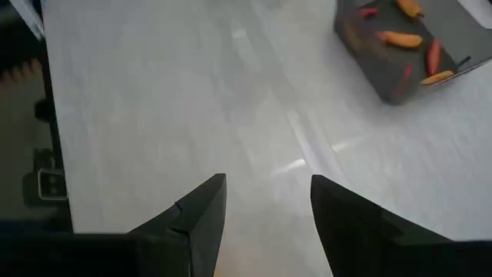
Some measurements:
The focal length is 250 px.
1. how to center the jaws on the red pepper @ column 434, row 47? left or right, up or down, how much
[metres] Just the number. Positive means left and up.
-0.266, +0.055
2. From the tips of the fingers, how far forward along the approach axis is the red pepper @ column 434, row 47 in metres? Just the number.
0.294
